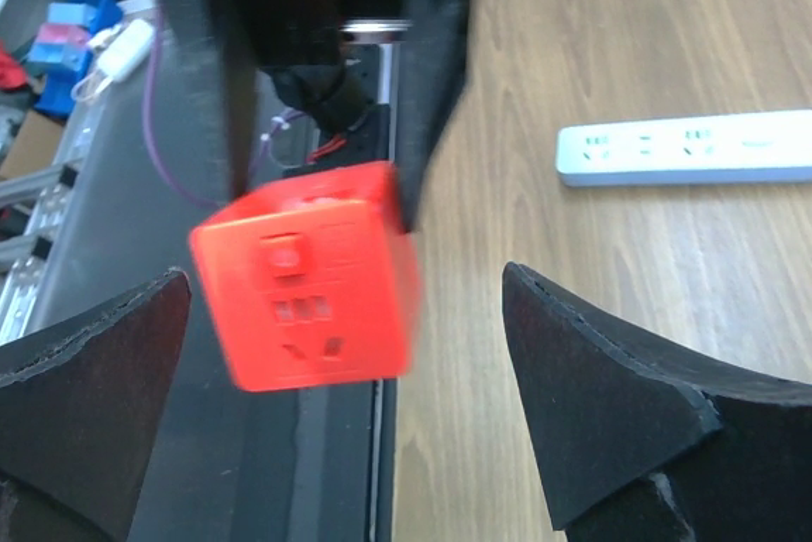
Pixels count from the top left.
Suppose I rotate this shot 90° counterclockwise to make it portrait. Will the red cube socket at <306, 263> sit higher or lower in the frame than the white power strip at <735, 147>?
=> Lower
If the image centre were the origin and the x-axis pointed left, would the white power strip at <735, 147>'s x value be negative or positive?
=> Negative
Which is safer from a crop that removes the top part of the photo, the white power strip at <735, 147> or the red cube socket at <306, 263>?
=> The red cube socket
